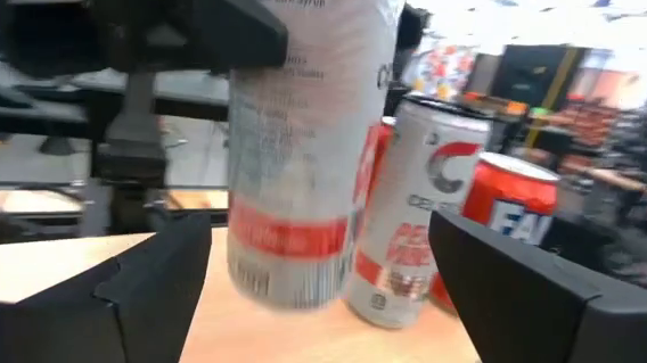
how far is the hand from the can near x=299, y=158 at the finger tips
0.028 m.
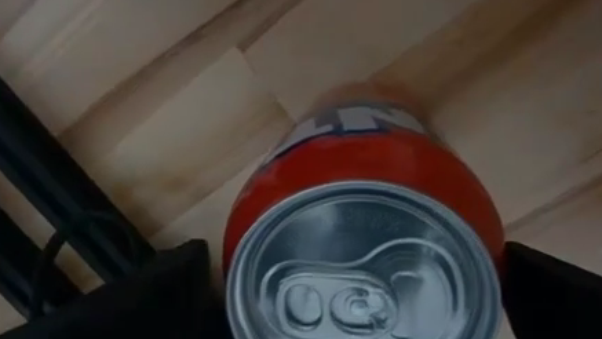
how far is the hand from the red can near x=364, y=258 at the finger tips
0.018 m.
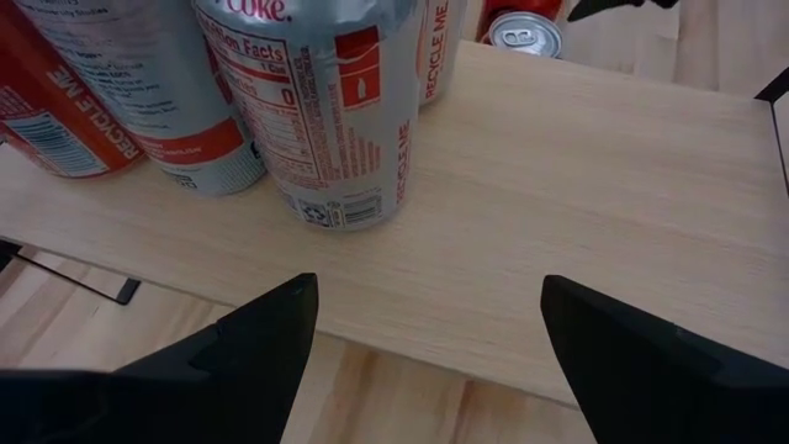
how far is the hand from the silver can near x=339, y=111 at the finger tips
0.058 m.
